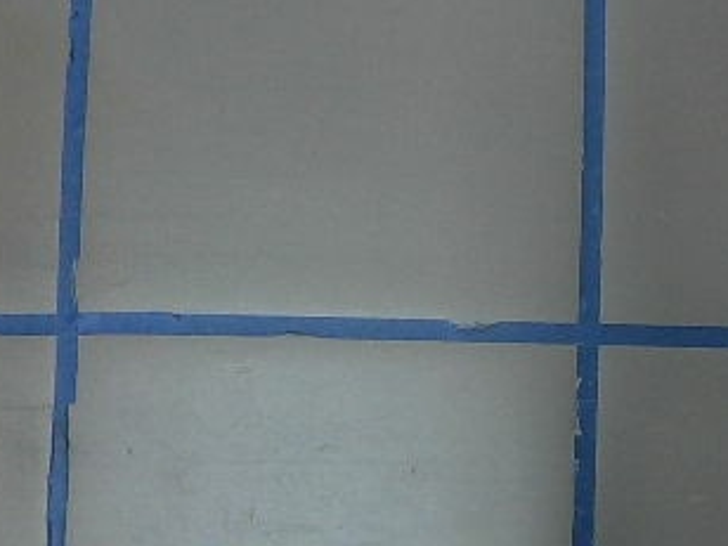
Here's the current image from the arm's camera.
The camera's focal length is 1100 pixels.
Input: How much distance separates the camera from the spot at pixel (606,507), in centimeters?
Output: 49.2cm.
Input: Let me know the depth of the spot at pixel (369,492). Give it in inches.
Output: 19.9in.
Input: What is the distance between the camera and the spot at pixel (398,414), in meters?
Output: 0.506m.
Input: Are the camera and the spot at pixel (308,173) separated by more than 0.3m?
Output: Yep.
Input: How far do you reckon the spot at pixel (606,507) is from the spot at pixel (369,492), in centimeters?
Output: 10.8cm.
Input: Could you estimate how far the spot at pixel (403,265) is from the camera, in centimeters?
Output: 50.8cm.
